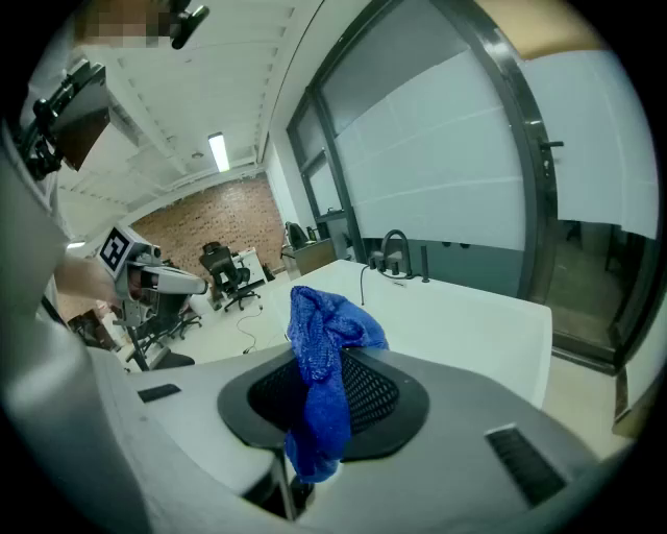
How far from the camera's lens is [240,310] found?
2.069 m

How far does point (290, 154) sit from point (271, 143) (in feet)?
1.262

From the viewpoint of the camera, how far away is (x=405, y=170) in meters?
0.938

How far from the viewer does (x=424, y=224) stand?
3.270 ft

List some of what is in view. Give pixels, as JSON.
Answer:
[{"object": "cloth", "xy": [312, 312]}]

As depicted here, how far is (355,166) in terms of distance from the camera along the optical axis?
4.280ft

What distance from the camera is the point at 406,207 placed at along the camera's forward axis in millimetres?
1062

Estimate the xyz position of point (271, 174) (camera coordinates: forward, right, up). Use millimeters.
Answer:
(2507, -1102, 1614)

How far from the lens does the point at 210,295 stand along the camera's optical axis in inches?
88.69

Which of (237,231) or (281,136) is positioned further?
(237,231)

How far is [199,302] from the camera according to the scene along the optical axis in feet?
6.876

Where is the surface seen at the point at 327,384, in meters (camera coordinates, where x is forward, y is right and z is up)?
(0.087, -0.003, -0.077)

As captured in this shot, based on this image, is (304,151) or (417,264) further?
(304,151)

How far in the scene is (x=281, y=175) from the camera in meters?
2.083

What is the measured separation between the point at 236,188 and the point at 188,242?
4.521 ft

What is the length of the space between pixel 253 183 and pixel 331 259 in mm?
2494

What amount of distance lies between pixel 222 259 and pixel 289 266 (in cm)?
95.1

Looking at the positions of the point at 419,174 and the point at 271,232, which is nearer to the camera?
the point at 419,174
